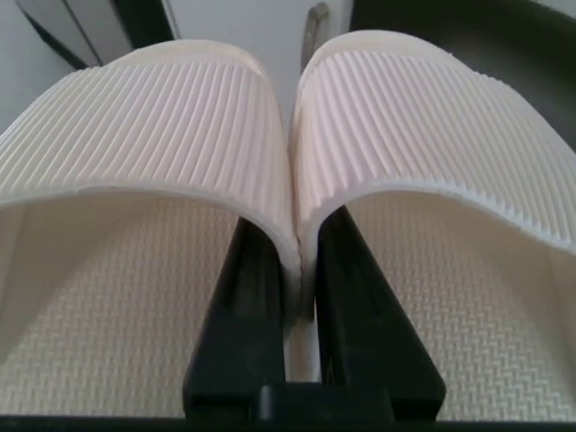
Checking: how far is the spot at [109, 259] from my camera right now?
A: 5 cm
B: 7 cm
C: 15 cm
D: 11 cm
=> C
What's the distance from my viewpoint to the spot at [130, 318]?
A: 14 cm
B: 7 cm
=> A
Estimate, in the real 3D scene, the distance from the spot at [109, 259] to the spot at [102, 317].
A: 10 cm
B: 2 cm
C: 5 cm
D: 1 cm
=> B
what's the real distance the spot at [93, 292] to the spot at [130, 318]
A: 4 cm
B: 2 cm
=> B
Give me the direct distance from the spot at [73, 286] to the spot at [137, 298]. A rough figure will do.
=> 3 cm
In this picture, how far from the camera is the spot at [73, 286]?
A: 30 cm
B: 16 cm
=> B
